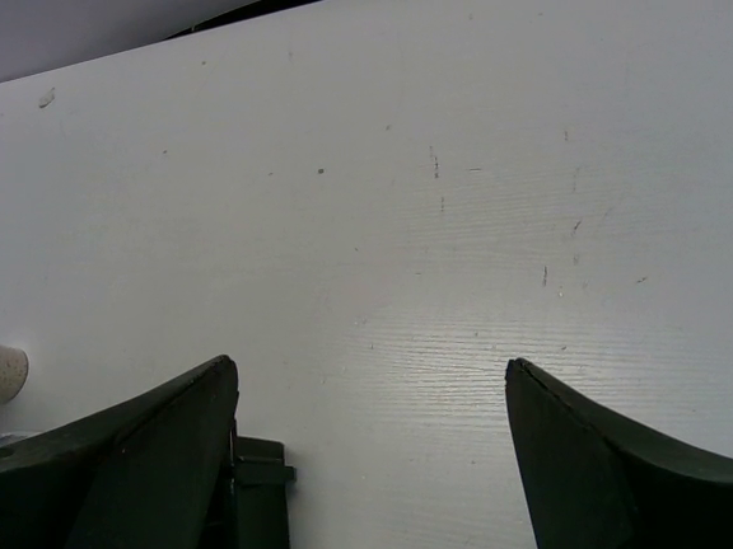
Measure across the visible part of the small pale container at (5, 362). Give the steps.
Physical size ≈ 5.5 cm
Edge pixels: (6, 347), (6, 400)
Size in the image = 400 − 347 = 53 px
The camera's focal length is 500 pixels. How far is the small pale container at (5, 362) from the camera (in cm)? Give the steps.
Distance = focal length × physical size ÷ size in the image = 500 × 5.5 ÷ 53 = 51.9 cm
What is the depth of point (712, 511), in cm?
5.5
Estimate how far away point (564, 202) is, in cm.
37.2
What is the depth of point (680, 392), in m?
0.309
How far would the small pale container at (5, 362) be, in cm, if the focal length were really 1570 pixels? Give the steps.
Distance = focal length × physical size ÷ size in the image = 1570 × 5.5 ÷ 53 = 162.9 cm
